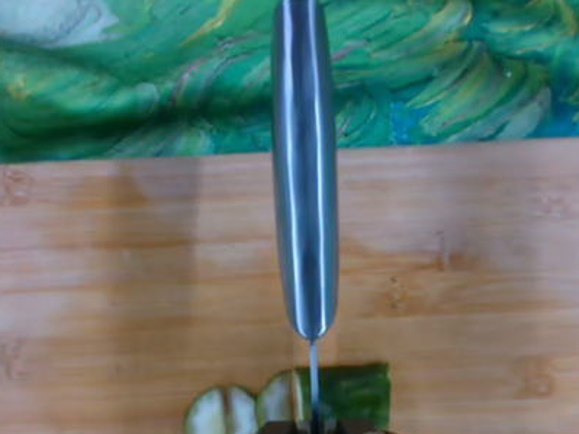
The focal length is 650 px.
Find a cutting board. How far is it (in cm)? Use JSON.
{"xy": [521, 280], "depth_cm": 30.0}
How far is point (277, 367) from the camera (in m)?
0.304
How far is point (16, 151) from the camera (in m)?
0.313
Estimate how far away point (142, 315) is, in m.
0.304
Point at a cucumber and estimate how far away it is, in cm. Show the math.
Pixel: (221, 426)
Opposite edges: (184, 430), (254, 402)
Apparent size = sqrt((254 - 184)^2 + (430 - 402)^2) = 75 px
Real size ≈ 3.4 cm
Depth = focal length * real size / apparent size = 650 * 3.4 / 75 = 29.5 cm
